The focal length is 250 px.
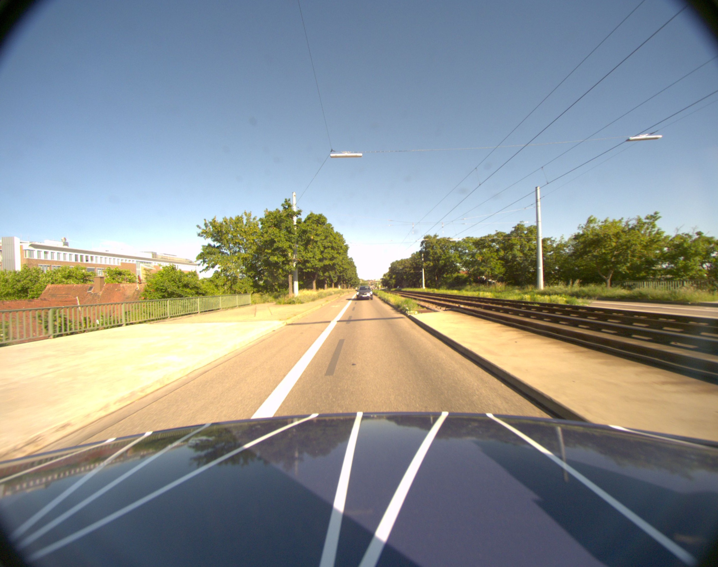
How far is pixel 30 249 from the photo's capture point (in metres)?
67.4

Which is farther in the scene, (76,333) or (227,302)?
(227,302)

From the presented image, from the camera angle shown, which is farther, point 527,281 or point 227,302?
point 527,281

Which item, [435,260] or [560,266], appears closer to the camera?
[560,266]

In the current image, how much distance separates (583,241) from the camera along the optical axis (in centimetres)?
1928

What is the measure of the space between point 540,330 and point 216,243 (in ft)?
99.9

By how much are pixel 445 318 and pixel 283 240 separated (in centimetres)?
1507

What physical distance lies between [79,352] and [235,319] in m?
6.04

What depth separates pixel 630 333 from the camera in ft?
22.1

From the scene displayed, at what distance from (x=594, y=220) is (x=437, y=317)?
3014 centimetres

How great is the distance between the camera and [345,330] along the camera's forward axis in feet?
31.2

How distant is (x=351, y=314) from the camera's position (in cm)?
1508

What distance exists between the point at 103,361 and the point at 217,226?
73.4 feet

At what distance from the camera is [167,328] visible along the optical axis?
33.5ft

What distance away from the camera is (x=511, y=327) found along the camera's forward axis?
297 inches

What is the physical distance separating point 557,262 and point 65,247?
4714 inches

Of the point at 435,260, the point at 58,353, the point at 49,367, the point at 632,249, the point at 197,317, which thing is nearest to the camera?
the point at 49,367

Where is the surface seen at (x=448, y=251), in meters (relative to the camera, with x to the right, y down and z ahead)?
(19.20, -7.52, 54.64)

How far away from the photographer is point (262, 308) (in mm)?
18694

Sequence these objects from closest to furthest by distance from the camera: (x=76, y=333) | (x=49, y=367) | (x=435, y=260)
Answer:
(x=49, y=367)
(x=76, y=333)
(x=435, y=260)

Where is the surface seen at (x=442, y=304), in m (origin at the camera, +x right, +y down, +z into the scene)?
(5.54, 1.25, 17.02)

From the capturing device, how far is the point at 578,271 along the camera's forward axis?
2872cm

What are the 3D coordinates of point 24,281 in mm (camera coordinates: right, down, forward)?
(-53830, -702, 40382)
